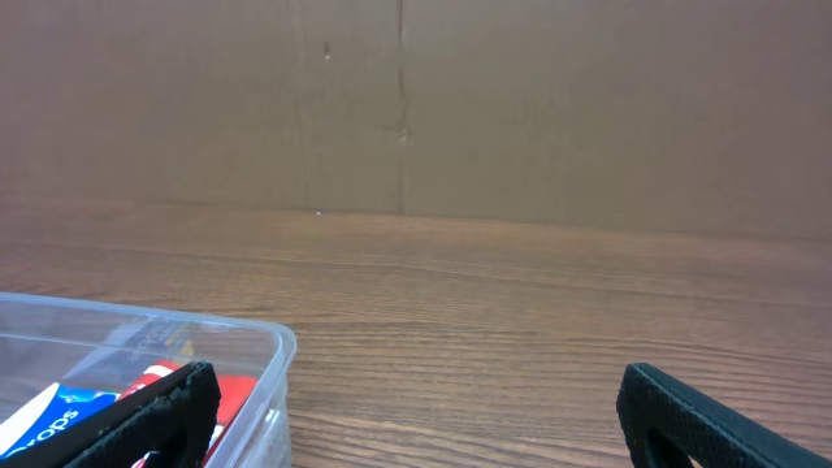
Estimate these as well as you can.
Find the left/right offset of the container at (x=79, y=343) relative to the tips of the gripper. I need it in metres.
left 0.23 m

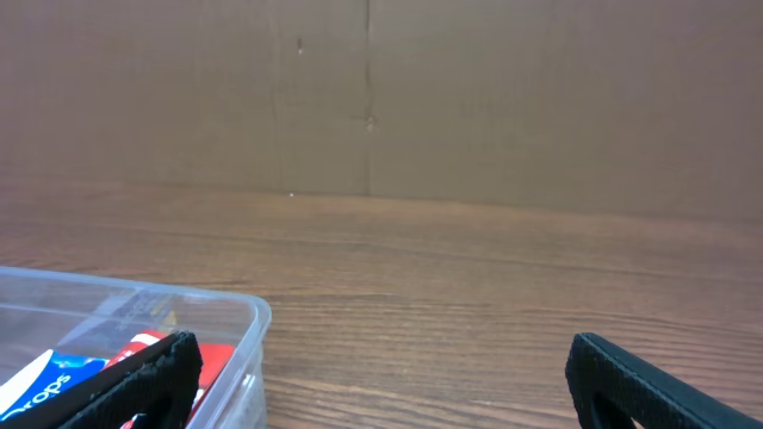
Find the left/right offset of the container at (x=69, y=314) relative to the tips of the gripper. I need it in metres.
left 0.23 m

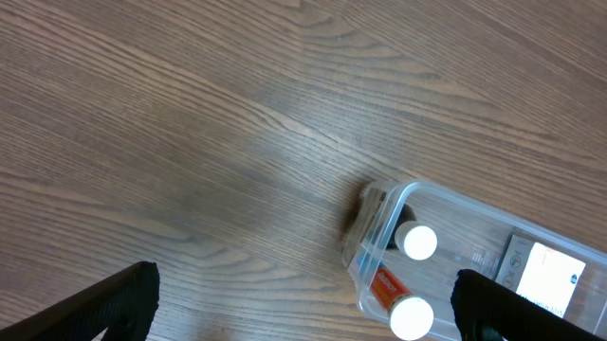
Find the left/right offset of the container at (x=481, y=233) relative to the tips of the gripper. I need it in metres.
right 0.23 m

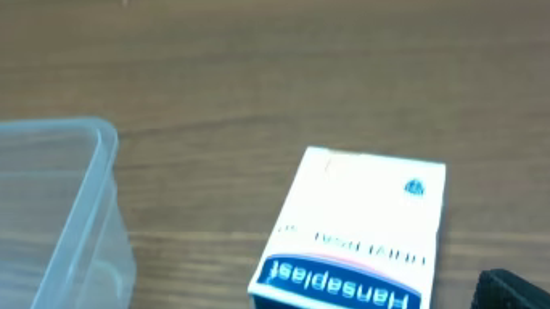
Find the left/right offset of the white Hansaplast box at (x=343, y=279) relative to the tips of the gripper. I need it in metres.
right 0.06 m

